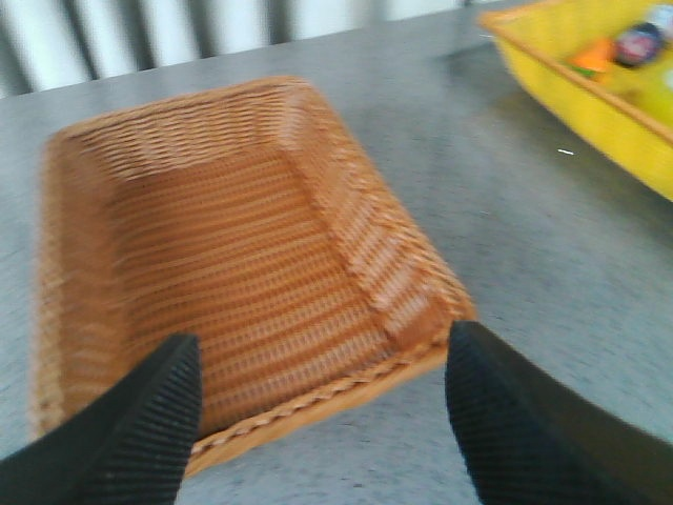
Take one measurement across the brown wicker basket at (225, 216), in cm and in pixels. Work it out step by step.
Actual size ≈ 24.3 cm
Opposite edges: (36, 340), (390, 192)
Size in pixels = √((390 - 36)² + (340 - 192)²) = 384 px
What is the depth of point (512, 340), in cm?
36.1
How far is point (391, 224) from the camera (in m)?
0.364
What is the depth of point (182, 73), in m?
0.648
